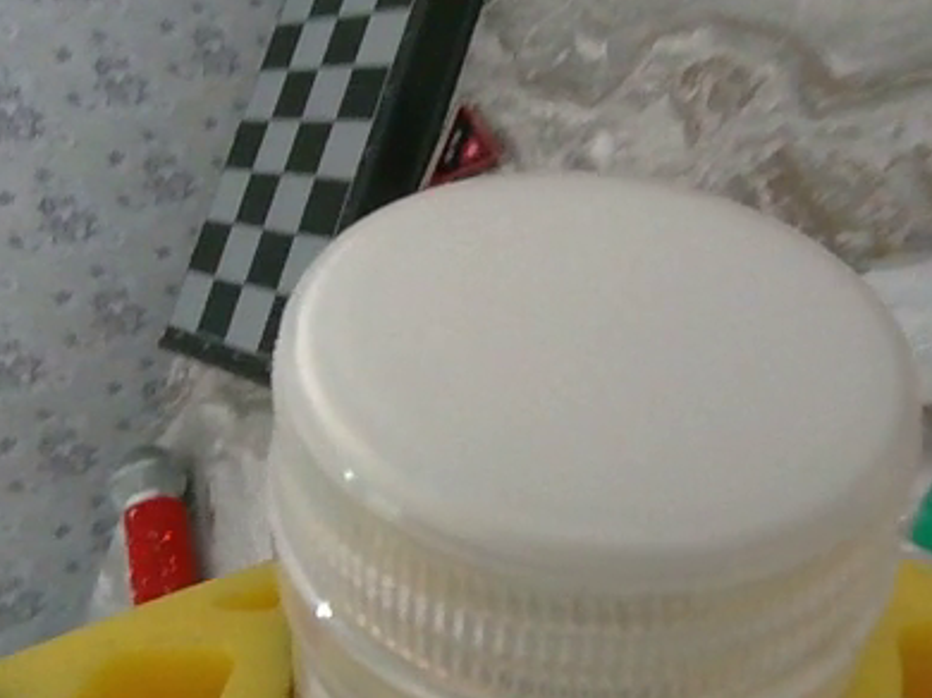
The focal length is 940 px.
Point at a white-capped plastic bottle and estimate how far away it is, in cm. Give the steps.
Pixel: (596, 443)
Opposite edges: (271, 491), (906, 491)
Size in the image = 906 - 271 = 635 px
Real size ~ 3.8 cm
Distance = focal length * real size / size in the image = 940 * 3.8 / 635 = 5.6 cm
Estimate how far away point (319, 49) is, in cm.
66.2
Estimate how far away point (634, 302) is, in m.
0.062
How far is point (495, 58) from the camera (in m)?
0.600
